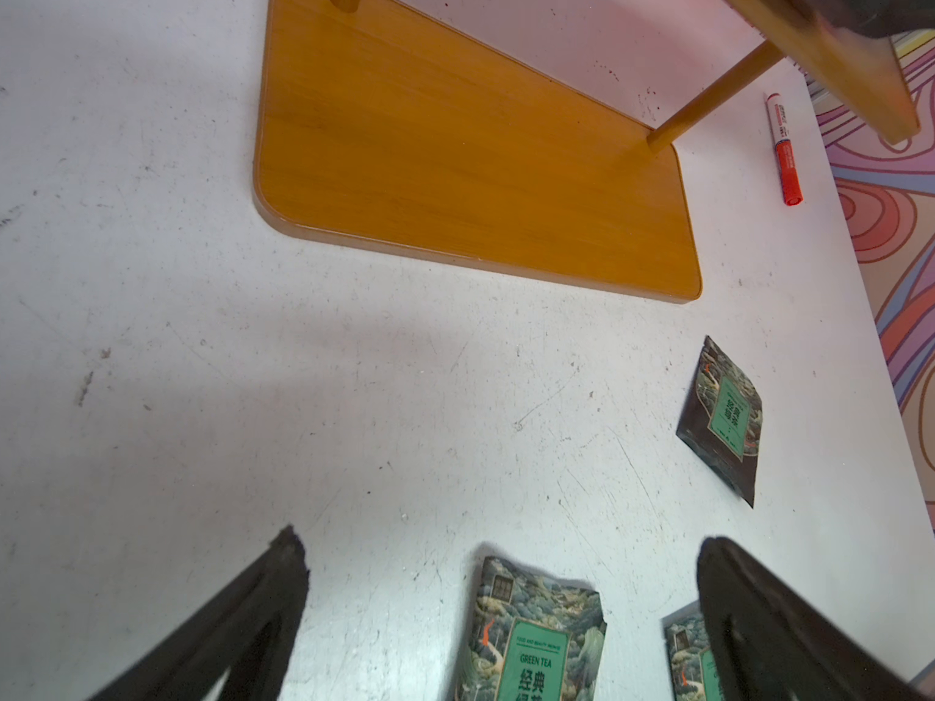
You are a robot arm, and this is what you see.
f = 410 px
### Operator check: the green tea bag @ (533, 646) left or right of TCP?
That's right.

### How far forward until the jaws are level with the green tea bag @ (533, 646)?
1.5 in along the approach axis.

### State the up/down offset of the green tea bag @ (533, 646) from the gripper's pointing line in the gripper's own frame.
4.2 in down in the wrist view.

